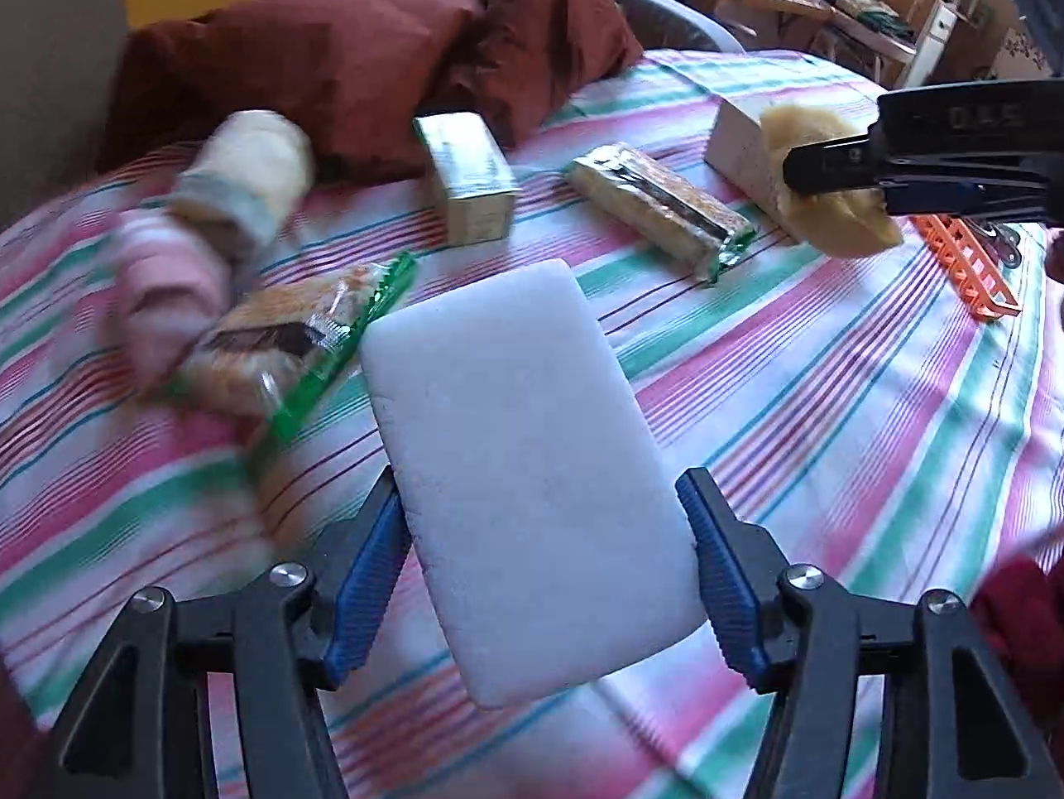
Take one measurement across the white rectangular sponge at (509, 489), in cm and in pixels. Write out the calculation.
True size ≈ 5.3 cm
Opposite edges: (410, 527), (651, 436)
Size in the image = √((651 - 410)² + (527 - 436)²) = 258 px
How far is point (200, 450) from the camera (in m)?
0.15
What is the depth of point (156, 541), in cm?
12.7
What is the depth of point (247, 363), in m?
0.16
